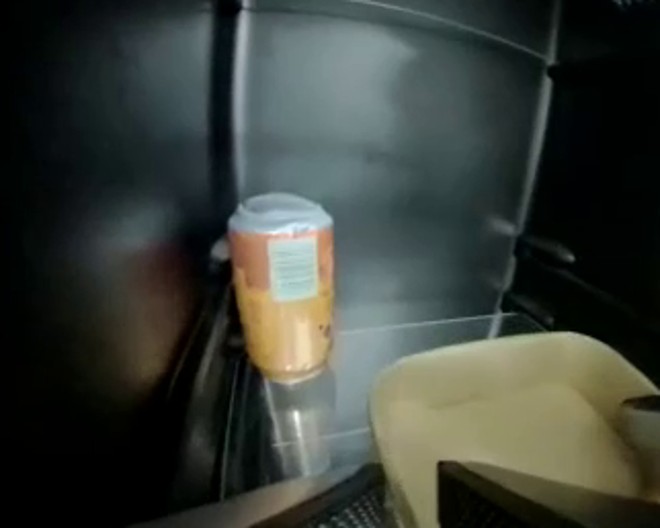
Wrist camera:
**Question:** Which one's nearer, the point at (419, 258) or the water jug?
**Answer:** Not visible.

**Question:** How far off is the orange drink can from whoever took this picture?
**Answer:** ~18.6 centimeters.

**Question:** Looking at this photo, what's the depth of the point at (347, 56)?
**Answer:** ~23.9 centimeters.

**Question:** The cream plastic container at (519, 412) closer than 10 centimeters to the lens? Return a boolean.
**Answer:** False

